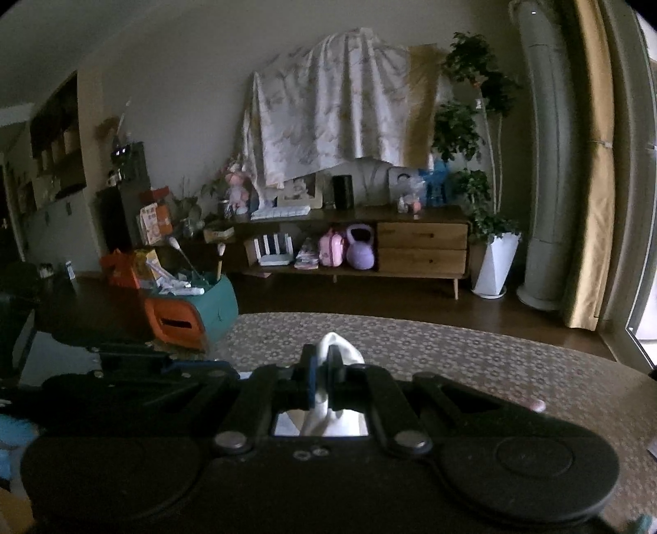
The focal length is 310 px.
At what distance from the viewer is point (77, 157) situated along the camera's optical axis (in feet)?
7.301

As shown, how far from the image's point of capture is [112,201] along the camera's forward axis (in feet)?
7.140

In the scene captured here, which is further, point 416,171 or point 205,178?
point 205,178

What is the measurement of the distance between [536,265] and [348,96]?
1459mm

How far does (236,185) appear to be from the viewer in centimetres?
205.2

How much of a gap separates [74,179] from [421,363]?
3566mm

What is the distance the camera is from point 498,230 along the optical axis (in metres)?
1.429

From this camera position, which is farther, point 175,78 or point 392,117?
point 175,78

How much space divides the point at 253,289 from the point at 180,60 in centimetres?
197.8

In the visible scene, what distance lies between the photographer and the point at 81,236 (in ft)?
8.388

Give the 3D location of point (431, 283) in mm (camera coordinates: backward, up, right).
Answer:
(-1850, -24, 689)

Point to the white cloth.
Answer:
[343,348]

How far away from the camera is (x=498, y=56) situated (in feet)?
3.788

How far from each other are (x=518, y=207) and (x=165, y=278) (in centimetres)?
177.0

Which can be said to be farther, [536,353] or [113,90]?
[113,90]

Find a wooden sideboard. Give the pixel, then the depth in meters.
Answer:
(411, 245), 1.620 meters

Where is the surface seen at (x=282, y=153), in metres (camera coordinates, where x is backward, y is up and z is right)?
(-1.853, 0.817, -0.259)

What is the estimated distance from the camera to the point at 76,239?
2.612m

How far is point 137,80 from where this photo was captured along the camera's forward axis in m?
1.969
